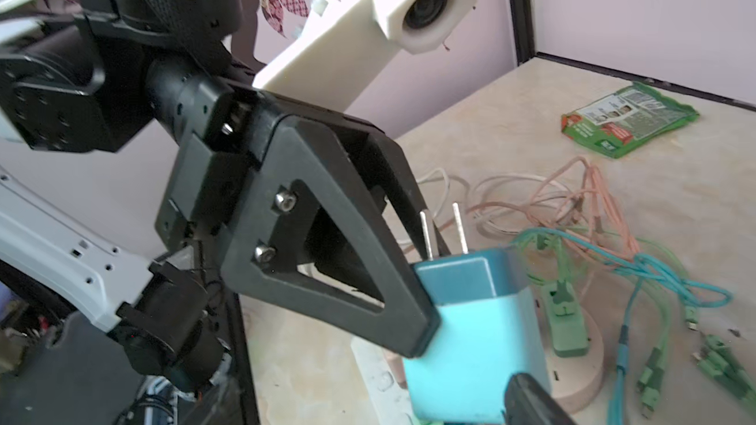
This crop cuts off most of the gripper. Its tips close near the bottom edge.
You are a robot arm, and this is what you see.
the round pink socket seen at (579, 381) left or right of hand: right
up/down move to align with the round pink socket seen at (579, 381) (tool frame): down by 19.4 cm
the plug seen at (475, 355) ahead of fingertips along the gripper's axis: 1.6 cm
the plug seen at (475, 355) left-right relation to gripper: right
